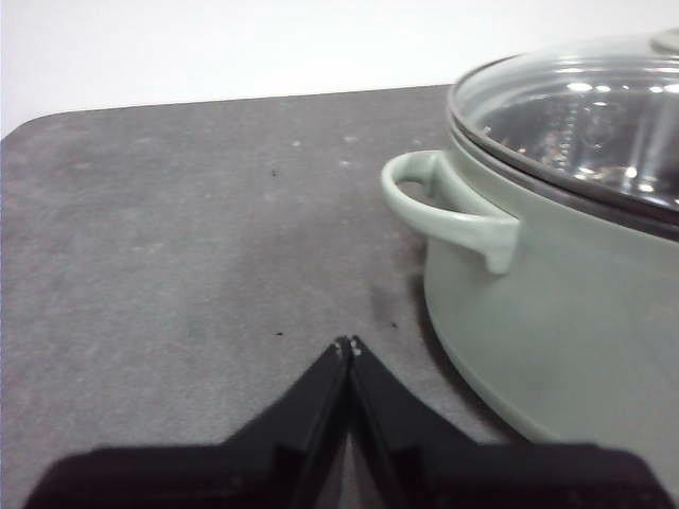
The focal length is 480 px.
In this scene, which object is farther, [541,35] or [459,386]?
[541,35]

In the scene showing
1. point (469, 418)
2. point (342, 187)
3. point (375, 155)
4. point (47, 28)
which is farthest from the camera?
point (47, 28)

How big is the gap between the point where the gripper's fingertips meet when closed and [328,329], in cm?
17.5

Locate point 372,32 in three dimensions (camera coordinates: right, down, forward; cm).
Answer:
(3.7, -32.2, 69.8)

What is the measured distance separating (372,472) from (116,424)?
0.694 ft

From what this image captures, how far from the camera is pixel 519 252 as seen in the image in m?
0.182

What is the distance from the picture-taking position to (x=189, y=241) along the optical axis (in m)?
0.395

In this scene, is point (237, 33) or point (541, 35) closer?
point (237, 33)

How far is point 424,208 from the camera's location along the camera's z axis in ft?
0.596

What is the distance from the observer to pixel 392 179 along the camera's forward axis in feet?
0.681

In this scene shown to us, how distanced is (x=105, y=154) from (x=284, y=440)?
566mm

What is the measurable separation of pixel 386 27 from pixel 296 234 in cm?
44.3

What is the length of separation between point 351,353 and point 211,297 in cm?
23.6

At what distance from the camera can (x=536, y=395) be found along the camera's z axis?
0.653 feet

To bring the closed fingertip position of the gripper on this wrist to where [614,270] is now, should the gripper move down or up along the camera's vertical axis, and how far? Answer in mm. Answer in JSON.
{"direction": "up", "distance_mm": 22}

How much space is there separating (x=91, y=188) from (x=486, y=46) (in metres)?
0.585

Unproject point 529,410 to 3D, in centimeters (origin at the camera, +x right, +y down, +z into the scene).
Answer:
(7.7, 6.6, 20.6)

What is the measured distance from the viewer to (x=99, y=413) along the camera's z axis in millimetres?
258

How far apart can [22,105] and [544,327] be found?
30.55 inches

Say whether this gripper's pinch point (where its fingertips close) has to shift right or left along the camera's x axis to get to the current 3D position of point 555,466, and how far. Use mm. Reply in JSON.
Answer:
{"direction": "right", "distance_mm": 23}

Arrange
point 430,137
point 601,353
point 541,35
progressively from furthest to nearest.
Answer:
point 541,35
point 430,137
point 601,353

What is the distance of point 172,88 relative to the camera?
70.2cm

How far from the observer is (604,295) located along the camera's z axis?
163 mm

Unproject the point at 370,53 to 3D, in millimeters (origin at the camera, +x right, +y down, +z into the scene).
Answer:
(34, -298, 714)

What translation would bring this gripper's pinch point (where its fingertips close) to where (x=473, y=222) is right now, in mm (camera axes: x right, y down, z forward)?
(46, -39, 44)

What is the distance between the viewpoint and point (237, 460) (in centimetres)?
5.5

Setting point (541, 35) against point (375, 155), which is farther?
point (541, 35)
